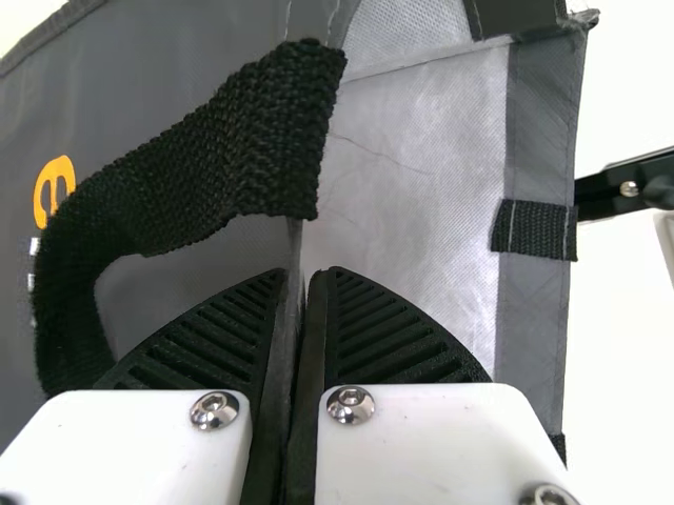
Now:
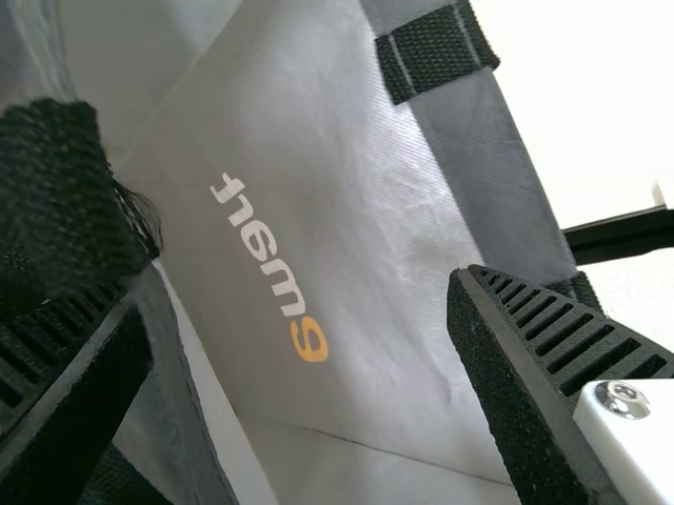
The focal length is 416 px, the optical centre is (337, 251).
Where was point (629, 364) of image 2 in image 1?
on the gripper
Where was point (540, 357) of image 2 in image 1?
on the gripper
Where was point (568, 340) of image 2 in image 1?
on the gripper
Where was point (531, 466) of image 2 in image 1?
on the gripper
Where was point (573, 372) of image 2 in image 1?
on the gripper
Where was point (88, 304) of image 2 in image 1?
on the gripper
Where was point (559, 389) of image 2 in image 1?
on the gripper
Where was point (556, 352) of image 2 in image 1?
on the gripper
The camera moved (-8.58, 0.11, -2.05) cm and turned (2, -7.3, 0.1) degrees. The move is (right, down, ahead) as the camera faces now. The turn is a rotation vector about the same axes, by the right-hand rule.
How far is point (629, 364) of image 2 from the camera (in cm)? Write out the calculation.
Same point in image 1: it moves with the camera, so can't triangulate
Estimated depth ≈ 7.2 cm
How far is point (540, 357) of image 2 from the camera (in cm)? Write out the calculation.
Same point in image 1: it moves with the camera, so can't triangulate
Estimated depth ≈ 7.7 cm
